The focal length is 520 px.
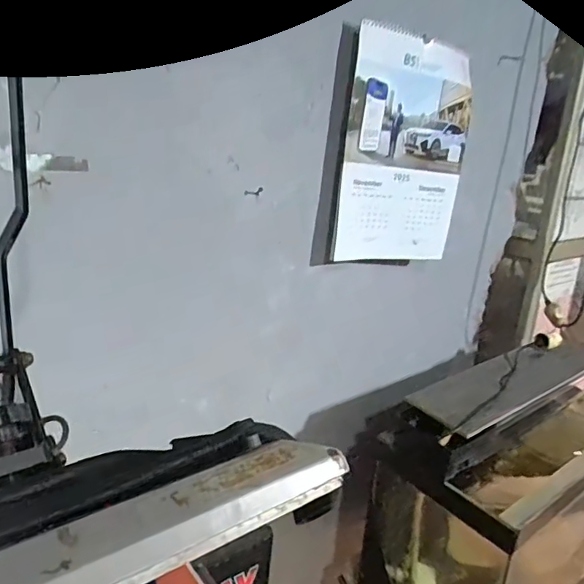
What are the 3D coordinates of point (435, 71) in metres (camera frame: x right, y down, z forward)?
(0.276, -0.423, 1.008)

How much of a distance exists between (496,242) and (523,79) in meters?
0.407

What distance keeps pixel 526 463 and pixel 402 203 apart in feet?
2.369

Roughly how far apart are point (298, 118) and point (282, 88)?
6.0 centimetres

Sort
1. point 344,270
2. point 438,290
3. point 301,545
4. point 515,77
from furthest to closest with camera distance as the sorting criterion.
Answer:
point 301,545 → point 438,290 → point 515,77 → point 344,270

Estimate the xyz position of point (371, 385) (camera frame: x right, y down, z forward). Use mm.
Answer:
(211, 250, 1396)

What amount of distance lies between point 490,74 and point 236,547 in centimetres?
121.5

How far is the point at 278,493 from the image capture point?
339 mm

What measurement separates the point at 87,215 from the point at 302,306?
1.472 feet

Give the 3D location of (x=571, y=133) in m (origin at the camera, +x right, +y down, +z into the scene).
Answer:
(0.726, -0.410, 1.358)

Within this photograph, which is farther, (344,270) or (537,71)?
(537,71)

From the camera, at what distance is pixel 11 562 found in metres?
0.269

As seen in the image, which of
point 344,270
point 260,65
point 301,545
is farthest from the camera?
point 301,545

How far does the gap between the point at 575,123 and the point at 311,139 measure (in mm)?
793

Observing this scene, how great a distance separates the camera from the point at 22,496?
0.352m

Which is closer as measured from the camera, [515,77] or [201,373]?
[201,373]

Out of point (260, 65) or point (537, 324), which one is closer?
point (260, 65)

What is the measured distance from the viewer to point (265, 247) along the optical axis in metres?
0.967

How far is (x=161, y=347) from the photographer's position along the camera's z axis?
1.004 metres

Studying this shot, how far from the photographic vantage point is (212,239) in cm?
93.6

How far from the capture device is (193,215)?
90.8 cm

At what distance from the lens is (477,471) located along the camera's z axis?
1090mm

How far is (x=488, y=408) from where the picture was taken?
1201 millimetres
